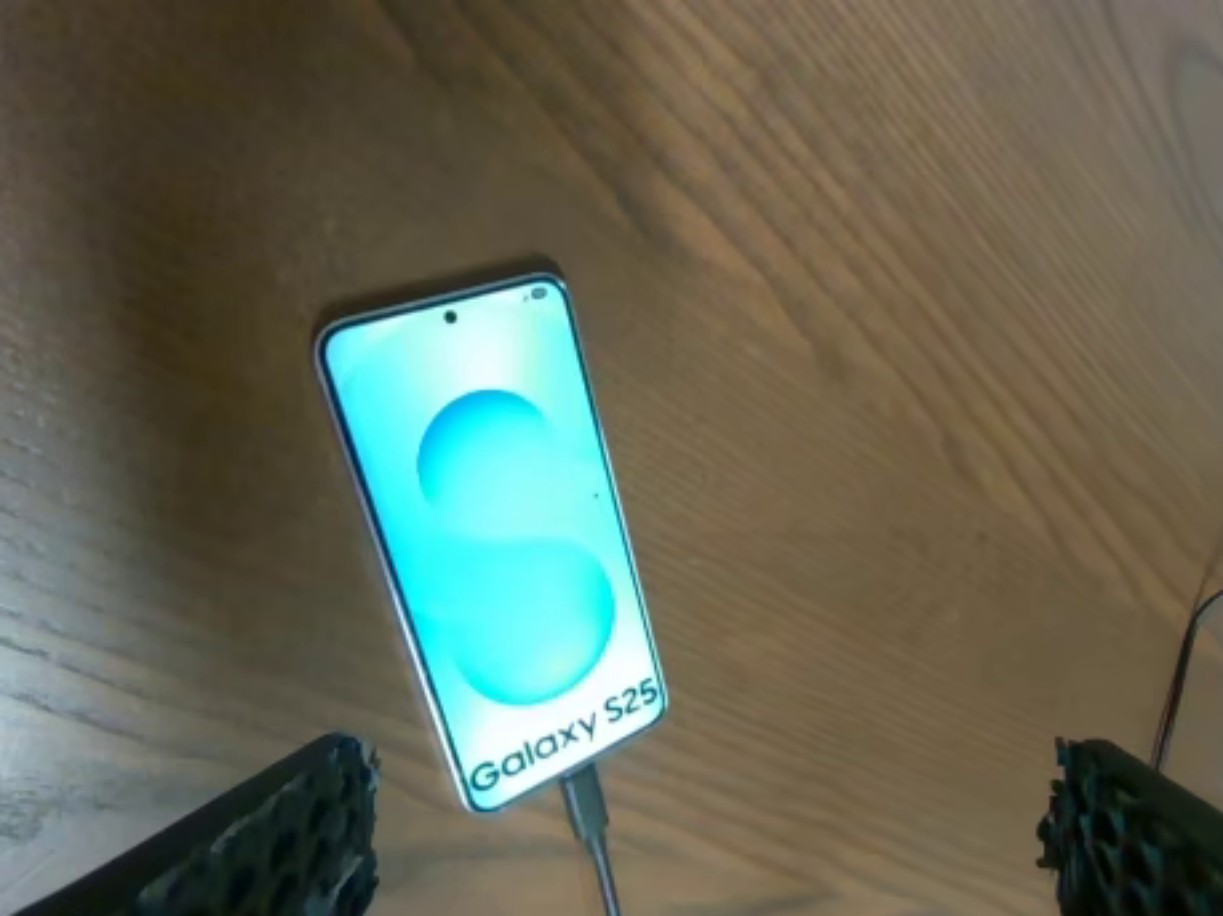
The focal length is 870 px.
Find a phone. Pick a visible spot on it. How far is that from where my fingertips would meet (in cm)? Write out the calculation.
Where the fingertips would meet: pixel (700, 789), depth ~ 9.5 cm
Phone: pixel (455, 383), depth ~ 22.7 cm
Forward = object depth - fingertip depth = 22.7 - 9.5 = 13.2 cm
Right of the fingertips ~ -6.6 cm
Down from the fingertips ~ -6.0 cm
Total distance = sqrt(forward**2 + right**2 + down**2) = sqrt(13.2**2 + (-6.6)**2 + (-6.0)**2) = 15.9 cm
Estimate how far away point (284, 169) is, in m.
0.20
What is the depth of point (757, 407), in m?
0.30
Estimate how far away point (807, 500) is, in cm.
31.8
